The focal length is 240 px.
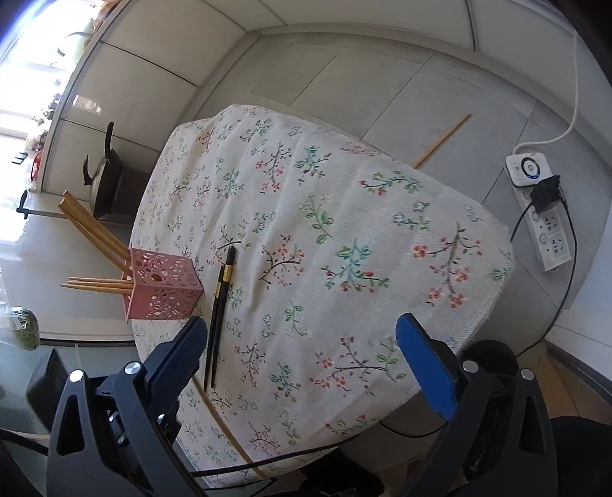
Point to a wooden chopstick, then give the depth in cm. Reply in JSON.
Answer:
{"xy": [442, 141], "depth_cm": 37.9}

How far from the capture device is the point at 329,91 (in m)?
0.555

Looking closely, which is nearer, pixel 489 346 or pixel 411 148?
pixel 489 346

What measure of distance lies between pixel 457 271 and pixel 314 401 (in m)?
0.164

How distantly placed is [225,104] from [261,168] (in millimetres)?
884

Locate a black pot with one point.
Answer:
(103, 179)

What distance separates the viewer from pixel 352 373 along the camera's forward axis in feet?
0.565

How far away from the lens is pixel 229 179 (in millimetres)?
296

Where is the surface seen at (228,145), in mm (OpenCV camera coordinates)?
(-107, -156, 304)

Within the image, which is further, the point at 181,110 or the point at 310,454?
the point at 181,110

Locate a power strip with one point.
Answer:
(545, 216)

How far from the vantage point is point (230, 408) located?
251mm

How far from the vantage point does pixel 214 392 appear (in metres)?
0.272

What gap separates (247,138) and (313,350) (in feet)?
0.898

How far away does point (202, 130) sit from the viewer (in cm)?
36.3

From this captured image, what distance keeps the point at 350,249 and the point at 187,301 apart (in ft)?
0.771

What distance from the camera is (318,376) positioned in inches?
7.45

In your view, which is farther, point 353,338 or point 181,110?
point 181,110

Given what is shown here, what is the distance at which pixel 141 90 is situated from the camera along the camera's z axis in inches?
28.31

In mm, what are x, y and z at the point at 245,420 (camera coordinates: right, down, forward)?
(-71, 209, 234)
